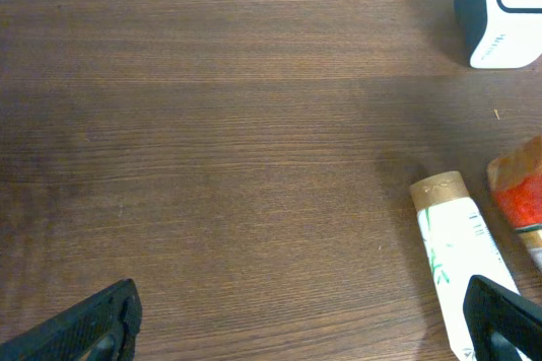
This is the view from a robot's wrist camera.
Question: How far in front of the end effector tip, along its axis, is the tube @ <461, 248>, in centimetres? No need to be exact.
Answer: Something like 15 centimetres.

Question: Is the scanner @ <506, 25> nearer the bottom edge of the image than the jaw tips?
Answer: No.

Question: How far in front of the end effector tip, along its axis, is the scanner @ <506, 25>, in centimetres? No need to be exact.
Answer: Something like 32 centimetres.

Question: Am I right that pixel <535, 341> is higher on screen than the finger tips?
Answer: No.

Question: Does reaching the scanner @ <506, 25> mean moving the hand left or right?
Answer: My answer: right.

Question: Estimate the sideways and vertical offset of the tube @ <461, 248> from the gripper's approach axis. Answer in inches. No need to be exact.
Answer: Move 5 inches right and 4 inches down.

